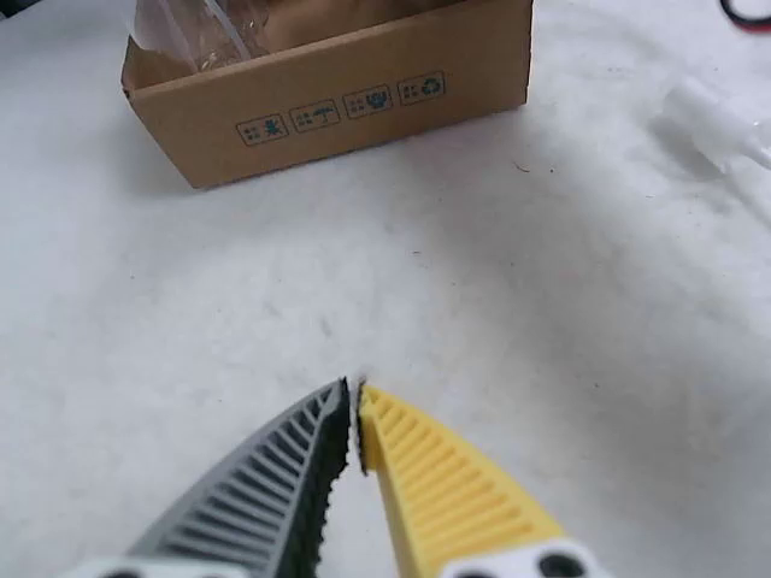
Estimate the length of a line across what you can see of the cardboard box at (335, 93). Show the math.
Actual size ~ 17.5 cm
Edges: (140, 118), (528, 69)
Size in pixels = sqrt((528 - 140)**2 + (118 - 69)**2) = 391 px
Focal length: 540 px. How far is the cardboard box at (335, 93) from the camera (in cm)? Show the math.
Distance = focal length * actual size / size in pixels = 540 * 17.5 / 391 = 24.2 cm
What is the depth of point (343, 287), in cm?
23.4
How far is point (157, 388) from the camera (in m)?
0.230
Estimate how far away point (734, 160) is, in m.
0.214
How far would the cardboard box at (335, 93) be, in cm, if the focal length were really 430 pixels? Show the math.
Distance = focal length * actual size / size in pixels = 430 * 17.5 / 391 = 19.2 cm
